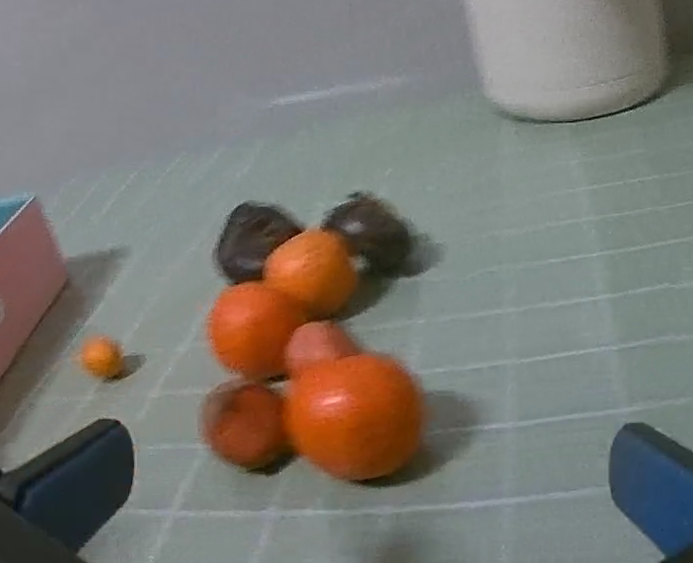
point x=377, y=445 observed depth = 0.208 meters
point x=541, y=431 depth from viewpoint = 0.222 meters
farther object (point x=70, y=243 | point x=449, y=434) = point x=70, y=243
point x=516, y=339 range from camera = 0.267 meters
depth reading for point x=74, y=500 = 0.108 meters
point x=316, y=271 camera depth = 0.300 meters
